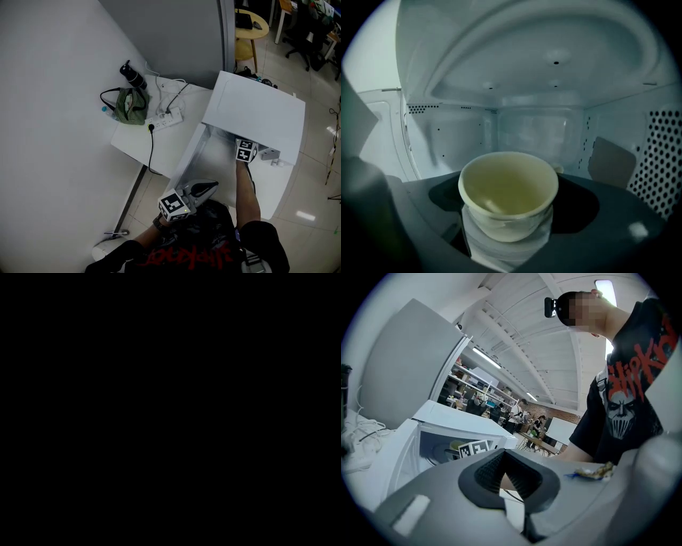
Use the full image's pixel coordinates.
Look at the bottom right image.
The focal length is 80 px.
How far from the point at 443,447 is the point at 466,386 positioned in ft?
8.306

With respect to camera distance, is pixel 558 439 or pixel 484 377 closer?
pixel 558 439

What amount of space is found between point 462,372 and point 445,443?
3.413 metres

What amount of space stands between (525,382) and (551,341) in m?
2.912

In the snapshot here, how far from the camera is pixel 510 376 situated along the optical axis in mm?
4006

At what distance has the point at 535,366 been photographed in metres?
2.630

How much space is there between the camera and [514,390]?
482.9 centimetres

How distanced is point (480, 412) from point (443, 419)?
183.2 cm

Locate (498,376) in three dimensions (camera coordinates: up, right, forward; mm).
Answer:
(1646, -737, 3925)

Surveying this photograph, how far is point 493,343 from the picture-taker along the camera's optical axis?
2.211m

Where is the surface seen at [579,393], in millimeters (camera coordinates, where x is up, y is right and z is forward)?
(557, 2384, 2374)

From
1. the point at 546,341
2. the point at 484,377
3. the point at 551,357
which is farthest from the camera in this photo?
the point at 484,377

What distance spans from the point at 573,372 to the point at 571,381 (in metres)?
0.478

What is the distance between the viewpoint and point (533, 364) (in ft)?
8.318

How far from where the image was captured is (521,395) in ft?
16.889

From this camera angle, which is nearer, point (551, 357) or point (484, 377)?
point (551, 357)

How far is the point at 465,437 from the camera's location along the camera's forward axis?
25.2 centimetres

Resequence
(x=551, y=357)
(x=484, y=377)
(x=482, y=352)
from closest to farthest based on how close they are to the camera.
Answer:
(x=551, y=357) → (x=482, y=352) → (x=484, y=377)

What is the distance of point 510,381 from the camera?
4.466 meters

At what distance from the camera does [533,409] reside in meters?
5.586

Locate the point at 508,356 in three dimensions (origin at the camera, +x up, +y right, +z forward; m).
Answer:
(1.927, -0.155, 2.619)

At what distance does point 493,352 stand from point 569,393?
3639 mm

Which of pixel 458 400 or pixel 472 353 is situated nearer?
pixel 458 400
